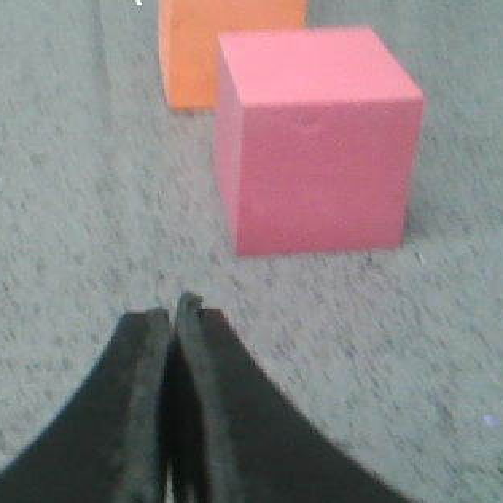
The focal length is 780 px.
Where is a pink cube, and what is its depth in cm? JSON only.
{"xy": [319, 120], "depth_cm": 25.3}
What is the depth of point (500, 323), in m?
0.248
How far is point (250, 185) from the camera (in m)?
0.265
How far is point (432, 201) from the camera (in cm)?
30.6
